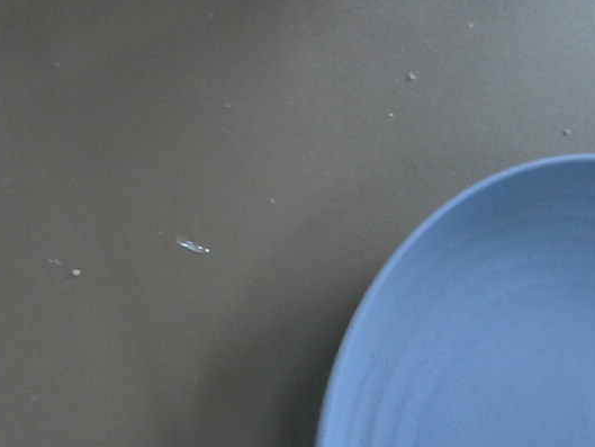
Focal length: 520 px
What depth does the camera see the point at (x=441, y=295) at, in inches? 7.2 inches
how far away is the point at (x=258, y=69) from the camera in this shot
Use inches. 7.3 inches
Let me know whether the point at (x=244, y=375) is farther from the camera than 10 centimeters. yes
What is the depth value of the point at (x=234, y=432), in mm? 161 millimeters
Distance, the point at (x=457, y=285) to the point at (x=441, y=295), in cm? 0.7 centimeters
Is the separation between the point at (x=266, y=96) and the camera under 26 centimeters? yes
